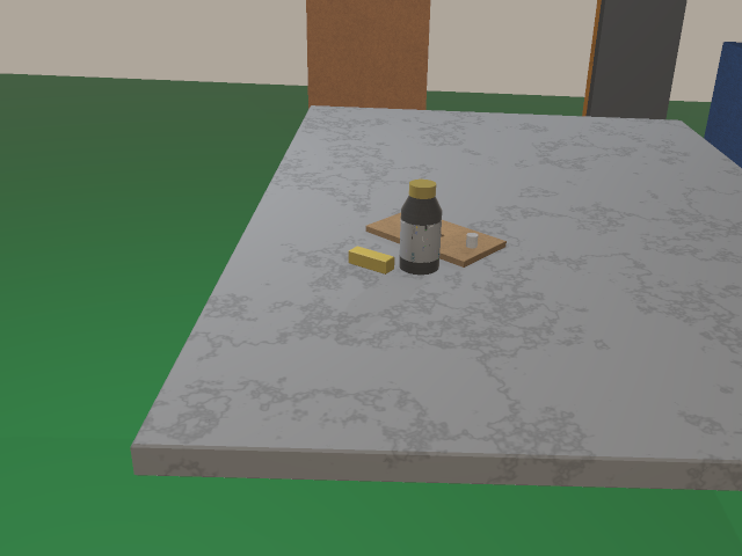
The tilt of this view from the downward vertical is 65 degrees.
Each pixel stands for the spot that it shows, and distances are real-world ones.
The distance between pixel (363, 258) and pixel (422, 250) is 7 centimeters.
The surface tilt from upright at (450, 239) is 90 degrees.
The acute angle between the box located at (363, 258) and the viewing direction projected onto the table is 55 degrees.
